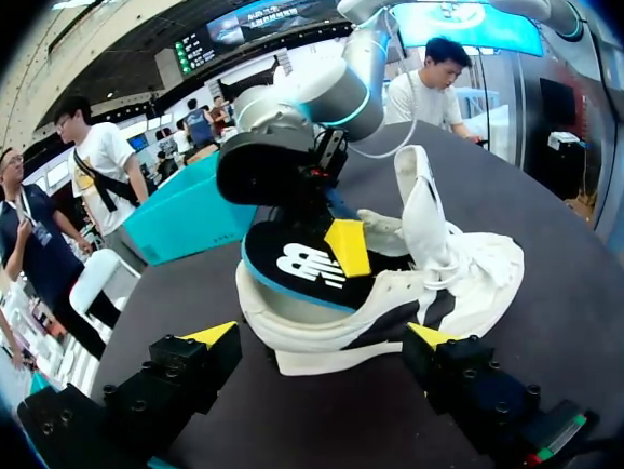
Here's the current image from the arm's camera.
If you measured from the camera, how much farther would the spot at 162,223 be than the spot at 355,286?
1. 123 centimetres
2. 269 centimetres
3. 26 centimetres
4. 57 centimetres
3
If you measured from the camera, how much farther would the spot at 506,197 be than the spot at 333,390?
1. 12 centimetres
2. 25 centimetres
1
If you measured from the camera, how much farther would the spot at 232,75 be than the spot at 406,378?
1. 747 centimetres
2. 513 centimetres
2
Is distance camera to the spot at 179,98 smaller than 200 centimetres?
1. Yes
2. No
2
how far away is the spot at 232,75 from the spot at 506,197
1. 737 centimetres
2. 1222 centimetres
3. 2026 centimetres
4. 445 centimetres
1
